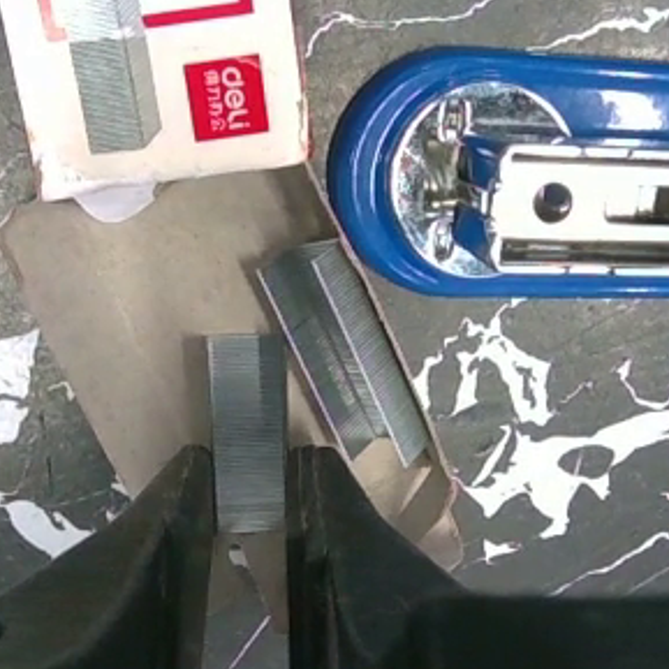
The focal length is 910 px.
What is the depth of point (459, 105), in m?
0.13
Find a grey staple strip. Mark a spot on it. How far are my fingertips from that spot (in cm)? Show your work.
Where the fingertips would meet: at (252, 463), depth ≈ 14.9 cm
Grey staple strip: at (246, 364), depth ≈ 14.5 cm
Ahead = object depth - fingertip depth = 14.5 - 14.9 = -0.4 cm
Right of the fingertips ≈ -0.1 cm
Down from the fingertips ≈ -1.6 cm
Distance = sqrt(ahead^2 + right^2 + down^2) = sqrt((-0.4)^2 + (-0.1)^2 + (-1.6)^2) = 1.7 cm
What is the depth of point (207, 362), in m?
0.15
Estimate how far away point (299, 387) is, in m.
0.15
